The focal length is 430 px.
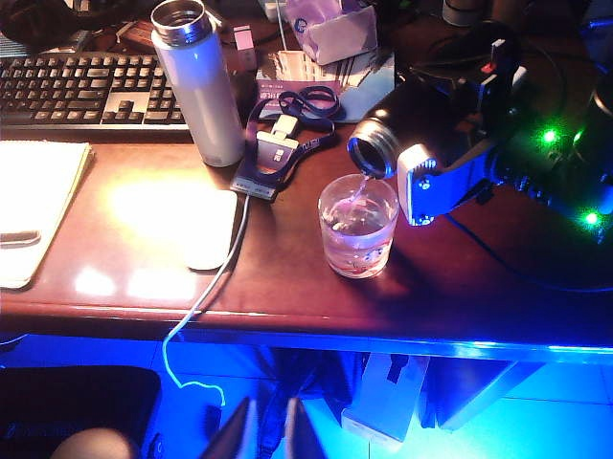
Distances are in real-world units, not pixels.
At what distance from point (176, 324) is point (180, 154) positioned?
0.245 metres

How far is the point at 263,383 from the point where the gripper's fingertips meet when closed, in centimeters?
125.1

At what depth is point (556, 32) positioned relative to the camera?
696 mm

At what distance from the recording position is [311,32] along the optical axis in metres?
0.615

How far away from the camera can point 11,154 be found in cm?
59.9

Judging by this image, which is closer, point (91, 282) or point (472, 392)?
point (91, 282)

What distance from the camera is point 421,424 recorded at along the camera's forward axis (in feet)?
3.963

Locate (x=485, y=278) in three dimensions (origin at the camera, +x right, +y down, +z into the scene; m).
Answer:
(0.186, 0.053, 0.476)

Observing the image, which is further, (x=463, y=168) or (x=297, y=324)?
(x=297, y=324)

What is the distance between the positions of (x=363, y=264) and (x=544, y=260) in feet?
0.675

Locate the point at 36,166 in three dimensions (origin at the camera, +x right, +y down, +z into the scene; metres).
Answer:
(-0.371, -0.085, 0.584)

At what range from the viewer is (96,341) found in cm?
136.7

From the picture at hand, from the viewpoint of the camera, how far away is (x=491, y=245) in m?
0.497

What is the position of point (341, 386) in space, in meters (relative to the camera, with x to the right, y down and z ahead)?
(0.063, 0.369, 1.027)

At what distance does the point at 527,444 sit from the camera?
117.5 centimetres

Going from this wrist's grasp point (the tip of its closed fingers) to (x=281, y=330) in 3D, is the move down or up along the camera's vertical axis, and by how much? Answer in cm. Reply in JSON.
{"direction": "down", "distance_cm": 6.9}

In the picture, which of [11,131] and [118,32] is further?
[118,32]

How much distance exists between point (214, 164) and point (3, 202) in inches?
10.58

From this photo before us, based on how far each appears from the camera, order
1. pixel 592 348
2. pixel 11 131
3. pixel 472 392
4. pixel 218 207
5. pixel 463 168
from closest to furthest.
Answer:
1. pixel 463 168
2. pixel 592 348
3. pixel 218 207
4. pixel 11 131
5. pixel 472 392

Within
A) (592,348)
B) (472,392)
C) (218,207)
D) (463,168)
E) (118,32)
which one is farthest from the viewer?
(472,392)

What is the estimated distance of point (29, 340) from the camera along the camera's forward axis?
4.532 feet

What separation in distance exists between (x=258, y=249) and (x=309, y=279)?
0.074 m

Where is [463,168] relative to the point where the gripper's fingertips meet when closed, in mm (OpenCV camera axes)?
(124, -86, 242)

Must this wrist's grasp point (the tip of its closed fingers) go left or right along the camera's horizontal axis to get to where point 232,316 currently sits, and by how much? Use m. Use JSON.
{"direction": "left", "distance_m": 0.080}

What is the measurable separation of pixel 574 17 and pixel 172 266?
29.07 inches

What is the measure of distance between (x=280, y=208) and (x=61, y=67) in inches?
16.30

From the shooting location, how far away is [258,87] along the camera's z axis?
0.650 metres
